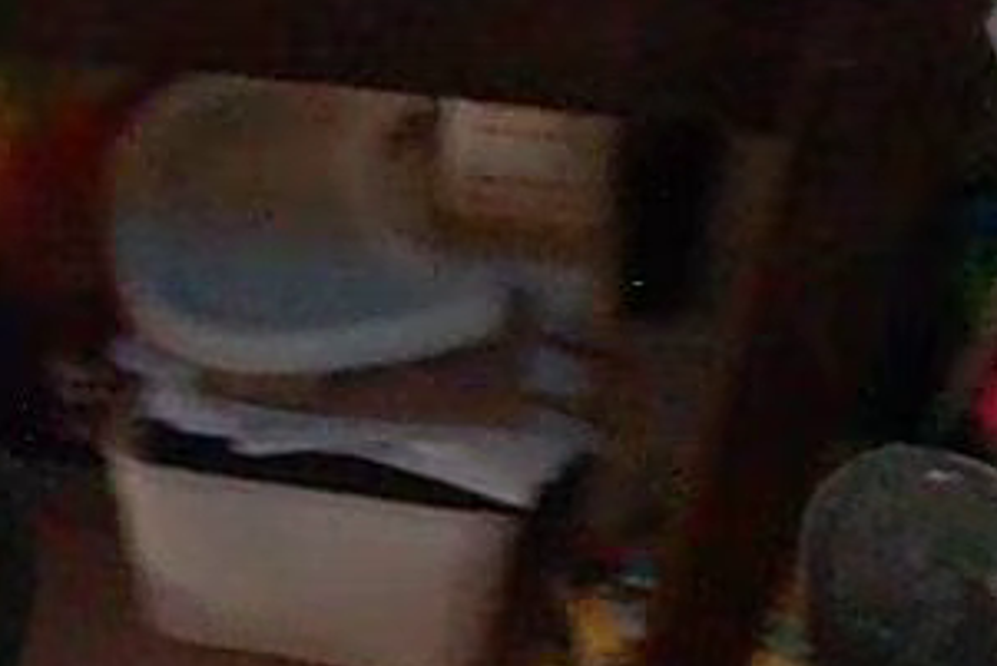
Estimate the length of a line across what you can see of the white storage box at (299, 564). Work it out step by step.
Real span ≈ 28.5 cm
Endpoints: (123, 527), (499, 607)
Span in the image = sqrt((499 - 123)^2 + (607 - 527)^2) = 384 px
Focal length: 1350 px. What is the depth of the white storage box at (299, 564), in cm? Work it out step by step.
Distance from the camera = focal length * real span / span in the image = 1350 * 28.5 / 384 = 100.2 cm
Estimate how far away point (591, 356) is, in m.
1.011
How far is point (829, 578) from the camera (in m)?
0.096
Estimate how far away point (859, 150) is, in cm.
51.5
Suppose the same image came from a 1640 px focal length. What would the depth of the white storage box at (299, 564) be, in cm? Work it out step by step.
Distance from the camera = focal length * real span / span in the image = 1640 * 28.5 / 384 = 121.7 cm
